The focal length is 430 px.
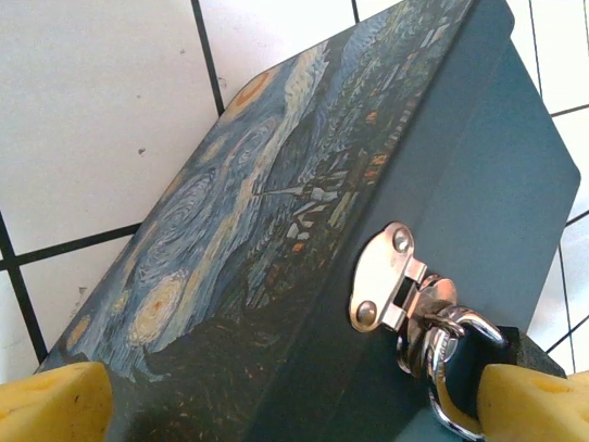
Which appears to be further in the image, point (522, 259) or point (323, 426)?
point (522, 259)

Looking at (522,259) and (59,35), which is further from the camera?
(59,35)

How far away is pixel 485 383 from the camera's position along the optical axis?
9.1 centimetres

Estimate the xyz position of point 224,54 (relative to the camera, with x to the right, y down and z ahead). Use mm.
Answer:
(-33, -79, 204)

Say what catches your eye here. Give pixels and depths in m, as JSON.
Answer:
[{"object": "metal hasp", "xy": [385, 277], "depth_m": 0.085}, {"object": "blue painted box", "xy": [267, 238], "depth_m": 0.102}]

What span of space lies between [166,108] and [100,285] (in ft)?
0.265

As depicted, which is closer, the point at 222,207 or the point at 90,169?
the point at 222,207

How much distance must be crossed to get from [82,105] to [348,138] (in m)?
0.121

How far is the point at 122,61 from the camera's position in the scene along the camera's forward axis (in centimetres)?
17.8

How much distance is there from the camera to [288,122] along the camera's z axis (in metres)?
0.137

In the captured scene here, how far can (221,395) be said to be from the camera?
0.257 ft

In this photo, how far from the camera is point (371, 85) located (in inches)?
4.43

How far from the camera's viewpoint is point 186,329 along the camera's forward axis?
101 millimetres

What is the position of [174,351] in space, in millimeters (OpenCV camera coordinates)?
(-28, 30, 99)

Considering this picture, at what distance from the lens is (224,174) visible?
149 millimetres

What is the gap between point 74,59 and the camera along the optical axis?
16.8cm

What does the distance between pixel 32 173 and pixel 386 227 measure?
0.141 metres

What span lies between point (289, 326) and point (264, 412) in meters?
0.015
